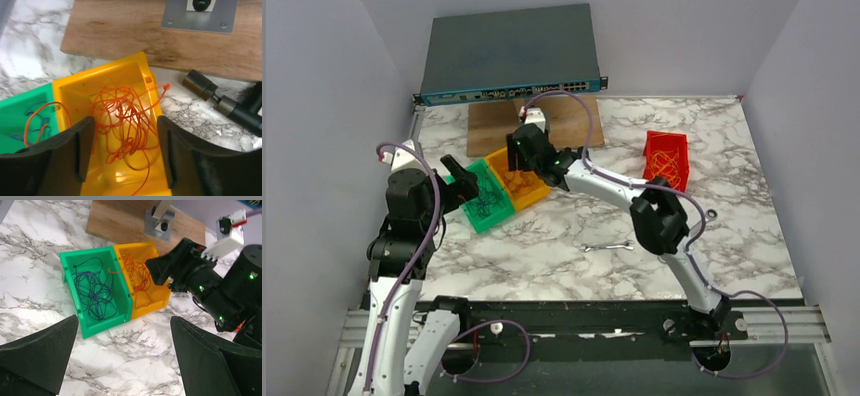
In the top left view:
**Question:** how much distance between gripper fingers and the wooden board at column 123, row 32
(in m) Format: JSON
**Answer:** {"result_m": 0.171}

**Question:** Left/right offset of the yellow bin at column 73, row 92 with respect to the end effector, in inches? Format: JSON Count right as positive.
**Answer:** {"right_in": -2.9}

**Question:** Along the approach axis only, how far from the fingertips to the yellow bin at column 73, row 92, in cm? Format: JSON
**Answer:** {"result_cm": 6.7}

